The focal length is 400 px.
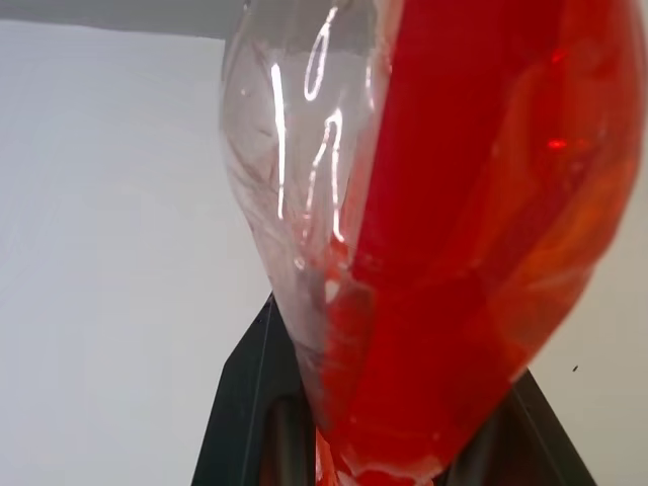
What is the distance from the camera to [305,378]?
0.216ft

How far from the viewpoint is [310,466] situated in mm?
65

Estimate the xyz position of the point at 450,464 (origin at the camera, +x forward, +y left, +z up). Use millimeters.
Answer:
(66, -21, -38)

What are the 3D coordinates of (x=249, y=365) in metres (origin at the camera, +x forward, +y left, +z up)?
(0.065, 0.012, -0.021)

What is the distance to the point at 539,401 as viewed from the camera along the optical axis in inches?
2.57

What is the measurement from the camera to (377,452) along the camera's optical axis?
0.210ft

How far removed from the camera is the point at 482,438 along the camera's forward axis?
0.212 ft

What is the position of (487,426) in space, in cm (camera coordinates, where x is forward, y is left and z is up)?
(6.5, -2.6, -3.1)

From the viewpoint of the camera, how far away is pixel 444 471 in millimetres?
66

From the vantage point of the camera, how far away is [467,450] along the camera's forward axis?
0.214 ft

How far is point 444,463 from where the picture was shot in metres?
0.07

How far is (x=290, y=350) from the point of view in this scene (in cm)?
6.8
